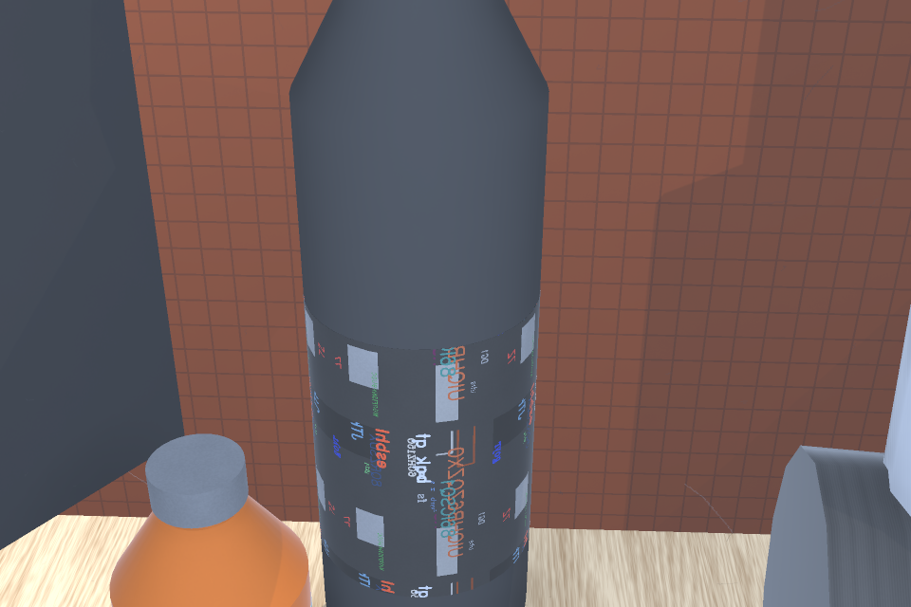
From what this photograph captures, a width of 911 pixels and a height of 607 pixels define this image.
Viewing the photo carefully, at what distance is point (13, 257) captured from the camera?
1.180ft

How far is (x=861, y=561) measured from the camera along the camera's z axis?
266 millimetres

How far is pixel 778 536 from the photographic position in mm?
339

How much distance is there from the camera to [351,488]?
1.470 feet

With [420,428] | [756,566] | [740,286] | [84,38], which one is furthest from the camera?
[740,286]

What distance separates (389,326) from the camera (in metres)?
0.402

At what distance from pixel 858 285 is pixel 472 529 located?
246 millimetres

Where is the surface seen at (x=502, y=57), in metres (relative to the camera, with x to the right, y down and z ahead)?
(0.015, -0.078, 0.377)

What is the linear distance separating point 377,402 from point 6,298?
0.423 feet

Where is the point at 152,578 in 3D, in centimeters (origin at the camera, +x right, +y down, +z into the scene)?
(-9.3, 8.4, 36.4)

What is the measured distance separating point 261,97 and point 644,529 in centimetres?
31.6

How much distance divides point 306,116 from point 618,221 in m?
0.222

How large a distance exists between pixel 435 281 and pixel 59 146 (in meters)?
0.124

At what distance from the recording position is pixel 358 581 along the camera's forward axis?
471 mm

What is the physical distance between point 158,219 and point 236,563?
0.827ft

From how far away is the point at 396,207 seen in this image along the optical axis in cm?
37.9

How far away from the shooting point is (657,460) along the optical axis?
63.5 centimetres

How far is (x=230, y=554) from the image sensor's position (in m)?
0.364

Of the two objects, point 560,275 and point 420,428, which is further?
point 560,275

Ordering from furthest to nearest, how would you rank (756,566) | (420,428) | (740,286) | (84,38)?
(740,286) → (756,566) → (420,428) → (84,38)

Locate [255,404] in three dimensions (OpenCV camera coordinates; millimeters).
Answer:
(-105, 53, 627)

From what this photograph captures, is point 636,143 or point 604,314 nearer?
point 636,143

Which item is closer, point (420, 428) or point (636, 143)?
point (420, 428)
